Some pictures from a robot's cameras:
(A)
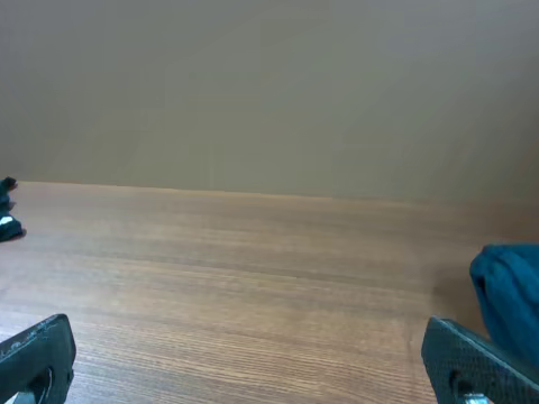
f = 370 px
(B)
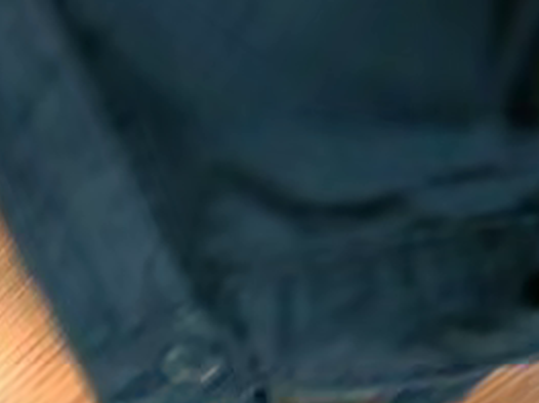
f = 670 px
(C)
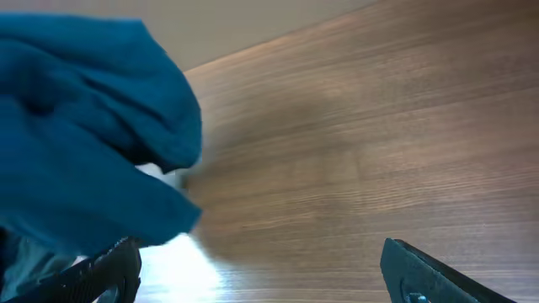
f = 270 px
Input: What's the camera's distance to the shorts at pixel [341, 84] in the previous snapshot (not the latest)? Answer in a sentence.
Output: It's 0.225 m away.
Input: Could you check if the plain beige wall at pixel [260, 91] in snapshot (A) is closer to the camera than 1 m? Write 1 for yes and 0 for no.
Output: 1
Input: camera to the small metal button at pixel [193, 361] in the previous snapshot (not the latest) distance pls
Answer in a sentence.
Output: I'd estimate 0.230 m.
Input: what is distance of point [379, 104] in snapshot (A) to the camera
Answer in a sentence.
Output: It's about 0.555 m away.
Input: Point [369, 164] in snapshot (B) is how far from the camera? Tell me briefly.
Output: Approximately 0.228 m.
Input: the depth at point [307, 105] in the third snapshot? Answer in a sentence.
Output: That's 0.480 m.
